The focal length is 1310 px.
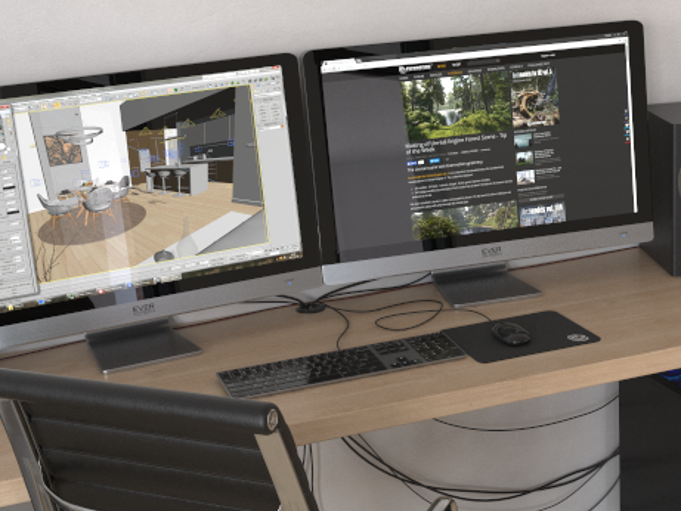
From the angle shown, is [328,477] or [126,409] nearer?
[126,409]

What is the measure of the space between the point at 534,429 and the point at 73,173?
125cm

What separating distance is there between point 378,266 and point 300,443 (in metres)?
0.56

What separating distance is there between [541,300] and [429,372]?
441 mm

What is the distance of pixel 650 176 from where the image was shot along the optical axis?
2.72 meters

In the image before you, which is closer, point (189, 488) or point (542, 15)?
point (189, 488)

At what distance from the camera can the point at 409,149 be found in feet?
8.49

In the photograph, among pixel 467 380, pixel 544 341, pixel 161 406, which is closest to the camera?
pixel 161 406

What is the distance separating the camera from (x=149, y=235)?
7.98 ft

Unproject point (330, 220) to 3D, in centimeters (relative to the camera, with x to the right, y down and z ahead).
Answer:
(-2, -7, 257)

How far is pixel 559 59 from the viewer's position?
104 inches

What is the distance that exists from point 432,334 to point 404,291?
322 millimetres

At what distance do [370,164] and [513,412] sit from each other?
75 cm

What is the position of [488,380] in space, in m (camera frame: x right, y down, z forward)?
(0.25, 0.22, 2.26)

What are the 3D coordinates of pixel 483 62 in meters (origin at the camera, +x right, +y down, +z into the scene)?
(0.29, -0.38, 2.60)

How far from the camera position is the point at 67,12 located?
8.00 ft

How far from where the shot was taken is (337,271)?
259cm

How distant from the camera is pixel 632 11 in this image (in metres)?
2.83

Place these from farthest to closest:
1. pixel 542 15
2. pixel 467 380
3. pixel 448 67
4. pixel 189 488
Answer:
pixel 542 15
pixel 448 67
pixel 467 380
pixel 189 488

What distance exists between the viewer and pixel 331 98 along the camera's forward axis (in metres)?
2.53

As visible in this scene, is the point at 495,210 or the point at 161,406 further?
the point at 495,210

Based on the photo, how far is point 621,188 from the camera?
271cm

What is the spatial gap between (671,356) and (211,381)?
83 cm
